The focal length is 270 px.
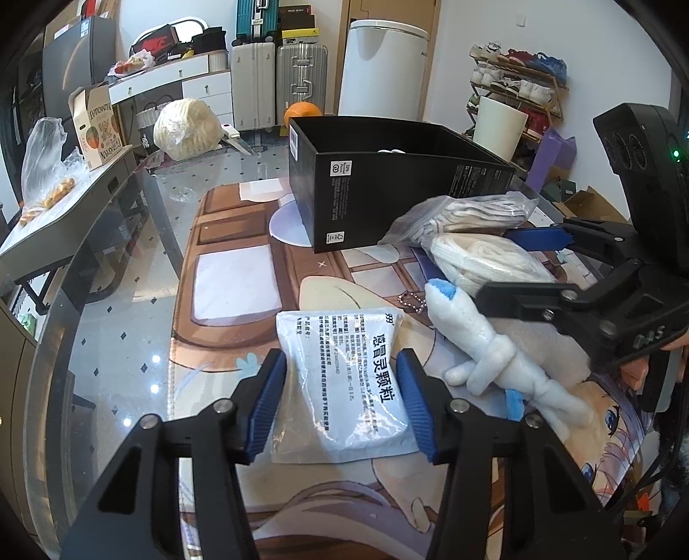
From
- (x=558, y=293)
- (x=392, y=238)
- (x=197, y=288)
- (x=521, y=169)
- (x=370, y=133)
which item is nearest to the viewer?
(x=558, y=293)

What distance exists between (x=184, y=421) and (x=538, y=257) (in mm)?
305

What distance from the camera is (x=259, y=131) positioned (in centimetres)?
158.5

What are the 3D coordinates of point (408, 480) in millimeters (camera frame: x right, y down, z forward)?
(29, 87, 92)

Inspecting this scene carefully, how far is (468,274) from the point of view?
0.13 meters

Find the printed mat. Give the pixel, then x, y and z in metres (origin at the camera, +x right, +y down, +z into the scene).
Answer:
(224, 276), at (-0.080, -0.007, 0.166)

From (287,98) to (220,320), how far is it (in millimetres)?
1862

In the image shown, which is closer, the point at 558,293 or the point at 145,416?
the point at 145,416

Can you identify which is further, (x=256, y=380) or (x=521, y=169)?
(x=521, y=169)

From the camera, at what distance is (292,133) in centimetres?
19.4

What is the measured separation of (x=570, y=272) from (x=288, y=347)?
29.3 centimetres

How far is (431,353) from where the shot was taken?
0.458 ft

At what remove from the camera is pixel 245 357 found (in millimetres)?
128

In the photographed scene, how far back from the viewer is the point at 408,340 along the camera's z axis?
0.14m

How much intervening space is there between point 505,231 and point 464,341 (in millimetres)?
104

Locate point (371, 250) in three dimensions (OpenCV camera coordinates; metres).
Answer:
(0.021, -0.027, 0.196)

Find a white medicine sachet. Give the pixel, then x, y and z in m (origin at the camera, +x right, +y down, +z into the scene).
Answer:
(345, 384), at (0.001, 0.044, 0.115)

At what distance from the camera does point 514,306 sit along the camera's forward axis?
108 mm

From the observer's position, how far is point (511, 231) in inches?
6.67
